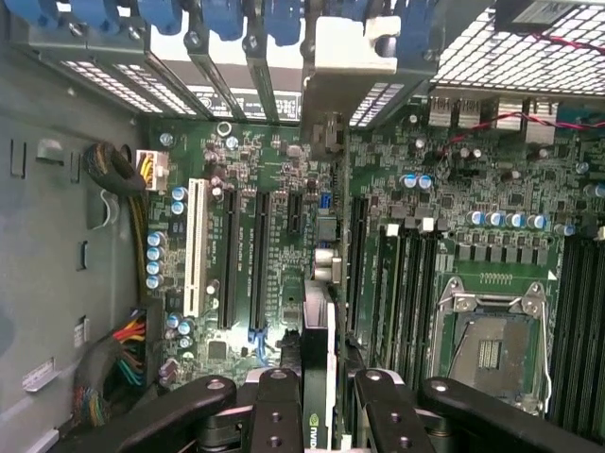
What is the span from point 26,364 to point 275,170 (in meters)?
0.161

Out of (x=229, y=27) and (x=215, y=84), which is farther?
(x=215, y=84)

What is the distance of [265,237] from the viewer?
24.0 centimetres

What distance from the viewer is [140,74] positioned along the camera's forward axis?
0.153 m

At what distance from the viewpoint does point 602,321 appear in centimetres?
24.8

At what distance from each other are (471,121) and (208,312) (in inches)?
8.02

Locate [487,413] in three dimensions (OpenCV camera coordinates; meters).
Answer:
(0.044, 0.043, 0.087)

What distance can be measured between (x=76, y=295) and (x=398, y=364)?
7.73 inches

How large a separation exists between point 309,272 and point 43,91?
0.168 meters

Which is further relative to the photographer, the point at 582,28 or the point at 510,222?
the point at 510,222

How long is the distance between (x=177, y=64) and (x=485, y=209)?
203 millimetres

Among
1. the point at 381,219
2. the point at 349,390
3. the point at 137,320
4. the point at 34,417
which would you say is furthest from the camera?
the point at 381,219

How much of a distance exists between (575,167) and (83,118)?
0.291m

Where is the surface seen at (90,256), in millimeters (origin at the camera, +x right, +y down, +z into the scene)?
(-109, 13, 191)

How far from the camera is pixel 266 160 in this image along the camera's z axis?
0.240m

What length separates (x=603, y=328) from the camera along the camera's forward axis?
248 millimetres

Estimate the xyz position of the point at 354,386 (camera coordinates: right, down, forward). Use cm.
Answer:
(1.5, 4.5, 10.8)

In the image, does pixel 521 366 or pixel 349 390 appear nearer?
pixel 349 390

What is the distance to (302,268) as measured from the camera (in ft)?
0.801

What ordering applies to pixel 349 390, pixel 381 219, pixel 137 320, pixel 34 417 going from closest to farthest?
1. pixel 349 390
2. pixel 34 417
3. pixel 137 320
4. pixel 381 219

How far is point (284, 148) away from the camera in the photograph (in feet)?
0.781

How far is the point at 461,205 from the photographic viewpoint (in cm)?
24.3

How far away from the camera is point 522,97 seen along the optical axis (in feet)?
0.681
